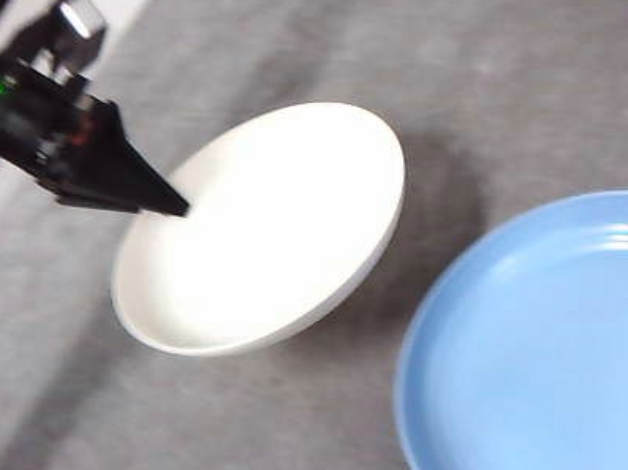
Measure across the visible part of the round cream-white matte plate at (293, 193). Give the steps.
Real span ≈ 18.9 cm
Opposite edges: (150, 344), (377, 117)
Apparent span = √((377 − 150)² + (344 − 117)²) = 321 px
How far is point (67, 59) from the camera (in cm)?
42.2
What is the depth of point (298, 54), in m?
0.624
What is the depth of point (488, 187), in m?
0.455
